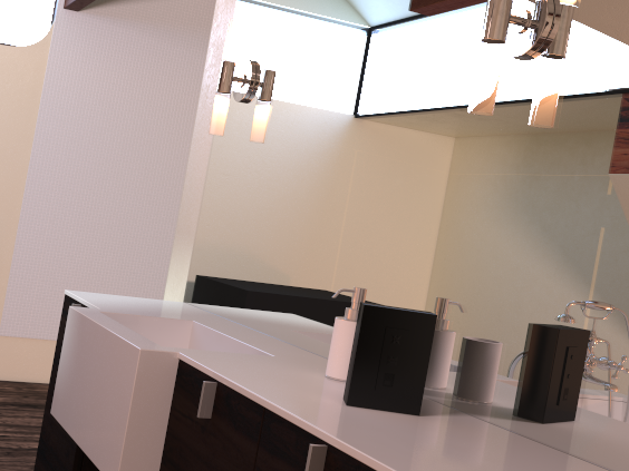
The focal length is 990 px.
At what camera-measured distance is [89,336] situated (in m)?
2.18

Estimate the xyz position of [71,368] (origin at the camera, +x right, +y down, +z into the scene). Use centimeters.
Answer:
(-56, 31, 228)

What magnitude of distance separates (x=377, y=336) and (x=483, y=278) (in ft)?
0.77

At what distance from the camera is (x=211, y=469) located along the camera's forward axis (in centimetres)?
166

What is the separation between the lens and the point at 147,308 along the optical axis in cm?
260

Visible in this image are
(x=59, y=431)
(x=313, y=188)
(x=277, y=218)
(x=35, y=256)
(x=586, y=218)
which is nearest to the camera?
(x=586, y=218)

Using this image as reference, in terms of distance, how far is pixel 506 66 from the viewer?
5.63 feet

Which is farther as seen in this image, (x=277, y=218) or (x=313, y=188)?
(x=277, y=218)

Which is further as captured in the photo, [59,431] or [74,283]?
[74,283]

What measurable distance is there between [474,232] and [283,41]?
1.08m

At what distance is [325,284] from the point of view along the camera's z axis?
218cm

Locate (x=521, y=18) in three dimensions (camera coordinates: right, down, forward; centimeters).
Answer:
(34, -36, 167)

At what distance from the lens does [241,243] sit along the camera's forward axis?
2634 millimetres

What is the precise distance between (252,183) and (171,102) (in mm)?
3502

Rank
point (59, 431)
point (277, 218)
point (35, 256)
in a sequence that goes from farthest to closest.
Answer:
point (35, 256)
point (59, 431)
point (277, 218)

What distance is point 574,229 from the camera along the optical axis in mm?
1496

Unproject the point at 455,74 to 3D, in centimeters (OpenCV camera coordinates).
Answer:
(26, -30, 185)

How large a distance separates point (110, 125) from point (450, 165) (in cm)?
431

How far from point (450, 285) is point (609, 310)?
389mm

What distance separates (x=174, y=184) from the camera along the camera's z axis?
6.04m

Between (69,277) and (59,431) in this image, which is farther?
(69,277)

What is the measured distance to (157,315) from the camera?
8.11 ft

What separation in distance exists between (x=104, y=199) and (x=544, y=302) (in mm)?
4621
